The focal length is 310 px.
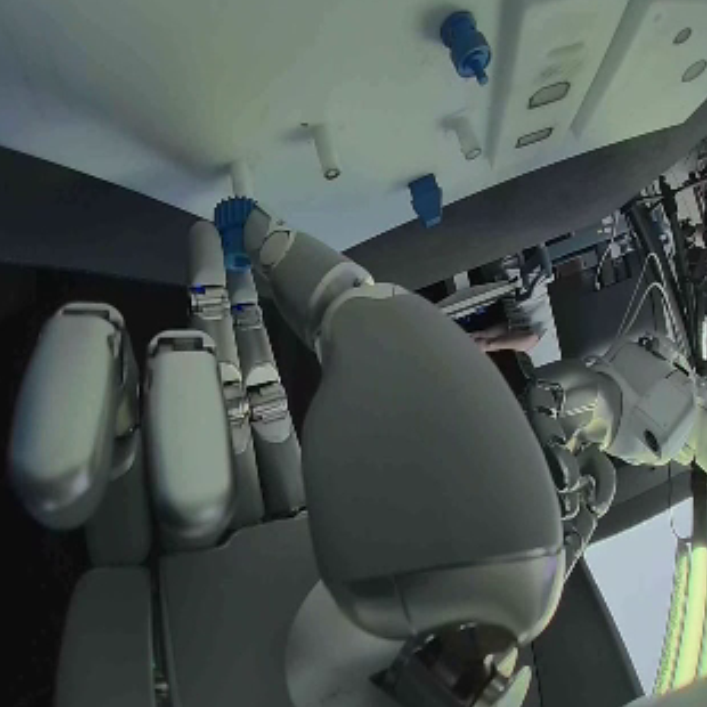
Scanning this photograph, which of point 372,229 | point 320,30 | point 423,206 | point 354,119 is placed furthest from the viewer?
point 372,229

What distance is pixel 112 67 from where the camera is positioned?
5.4 centimetres

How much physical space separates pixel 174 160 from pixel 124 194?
0.038 metres

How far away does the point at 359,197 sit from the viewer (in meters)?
0.191

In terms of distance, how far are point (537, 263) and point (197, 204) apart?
156.6 cm

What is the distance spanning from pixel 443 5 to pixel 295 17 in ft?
0.167

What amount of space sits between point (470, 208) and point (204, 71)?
0.852ft

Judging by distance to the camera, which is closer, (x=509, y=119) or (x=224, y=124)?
(x=224, y=124)

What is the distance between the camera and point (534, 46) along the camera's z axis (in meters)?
0.092

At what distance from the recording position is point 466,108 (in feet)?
0.430

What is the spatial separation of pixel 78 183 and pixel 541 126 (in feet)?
0.803

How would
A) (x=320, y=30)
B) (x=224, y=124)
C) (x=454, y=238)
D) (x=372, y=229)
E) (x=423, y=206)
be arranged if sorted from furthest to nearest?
(x=454, y=238), (x=372, y=229), (x=423, y=206), (x=224, y=124), (x=320, y=30)

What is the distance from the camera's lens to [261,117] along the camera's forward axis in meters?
0.100

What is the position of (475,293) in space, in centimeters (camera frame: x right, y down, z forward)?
(62.0, -23.8, 149.0)

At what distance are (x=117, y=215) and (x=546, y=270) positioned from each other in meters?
1.519

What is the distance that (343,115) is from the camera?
0.380ft

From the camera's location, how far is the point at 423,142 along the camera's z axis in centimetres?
15.2

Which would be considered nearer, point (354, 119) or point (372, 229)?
point (354, 119)

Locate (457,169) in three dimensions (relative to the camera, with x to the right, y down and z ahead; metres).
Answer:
(0.073, -0.099, 0.192)

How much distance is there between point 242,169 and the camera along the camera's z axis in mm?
117

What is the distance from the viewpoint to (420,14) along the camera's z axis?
0.078 metres

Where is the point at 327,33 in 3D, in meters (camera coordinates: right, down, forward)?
(-0.006, -0.081, 0.077)

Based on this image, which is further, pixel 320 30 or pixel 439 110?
pixel 439 110
